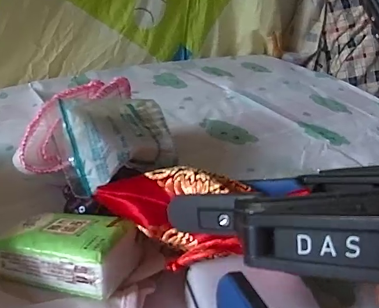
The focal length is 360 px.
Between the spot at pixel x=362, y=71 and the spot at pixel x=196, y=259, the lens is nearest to the spot at pixel x=196, y=259.
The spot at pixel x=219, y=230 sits 144 mm from the camera.
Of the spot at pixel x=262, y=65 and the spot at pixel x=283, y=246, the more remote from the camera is the spot at pixel x=262, y=65.
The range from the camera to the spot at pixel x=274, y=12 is 633 mm.
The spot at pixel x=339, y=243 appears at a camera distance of 89 mm.
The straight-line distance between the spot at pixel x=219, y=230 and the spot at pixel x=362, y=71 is 731 mm.
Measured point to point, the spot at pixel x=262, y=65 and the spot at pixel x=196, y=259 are 523 mm apart.
